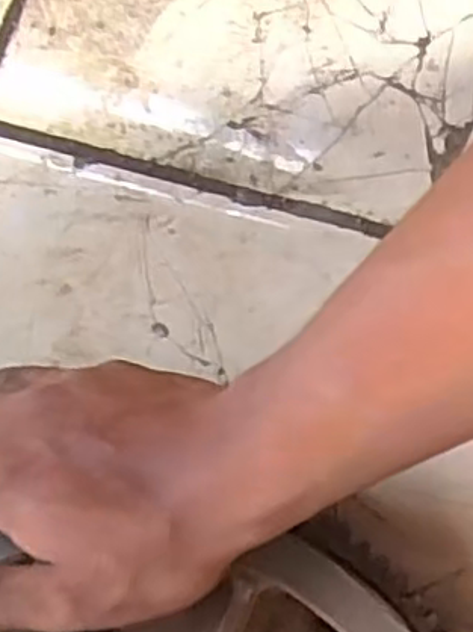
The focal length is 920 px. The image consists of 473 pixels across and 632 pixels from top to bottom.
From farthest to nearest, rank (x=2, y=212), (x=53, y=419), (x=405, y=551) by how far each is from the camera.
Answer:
(x=2, y=212)
(x=405, y=551)
(x=53, y=419)

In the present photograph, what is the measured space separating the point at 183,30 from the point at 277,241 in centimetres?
12.3

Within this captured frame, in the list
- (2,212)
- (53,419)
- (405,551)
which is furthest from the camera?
(2,212)

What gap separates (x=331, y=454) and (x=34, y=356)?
189 mm

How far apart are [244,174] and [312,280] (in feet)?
0.21

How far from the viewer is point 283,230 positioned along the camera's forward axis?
0.44 metres

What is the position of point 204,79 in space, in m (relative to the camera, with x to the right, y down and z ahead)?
(-0.016, -0.121, 0.464)

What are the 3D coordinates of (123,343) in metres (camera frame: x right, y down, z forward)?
(-0.051, 0.012, 0.436)

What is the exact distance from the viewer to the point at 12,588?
1.096 feet

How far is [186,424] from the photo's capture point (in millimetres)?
341

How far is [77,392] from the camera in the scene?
1.187ft

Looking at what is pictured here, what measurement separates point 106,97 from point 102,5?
0.174 ft

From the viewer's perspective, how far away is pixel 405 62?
0.46 m

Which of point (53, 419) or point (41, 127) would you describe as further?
point (41, 127)

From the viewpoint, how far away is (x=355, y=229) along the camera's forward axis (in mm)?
445

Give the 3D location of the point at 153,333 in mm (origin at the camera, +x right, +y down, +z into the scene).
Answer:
(-38, 7, 436)

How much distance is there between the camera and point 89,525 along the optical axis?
32.6cm

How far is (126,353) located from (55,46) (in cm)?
16.3

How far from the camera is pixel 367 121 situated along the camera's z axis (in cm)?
45.4

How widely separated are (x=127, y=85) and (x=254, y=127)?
0.222 ft

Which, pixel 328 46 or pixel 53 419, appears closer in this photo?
pixel 53 419

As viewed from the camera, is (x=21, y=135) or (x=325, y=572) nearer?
(x=325, y=572)

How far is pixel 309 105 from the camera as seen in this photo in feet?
1.50
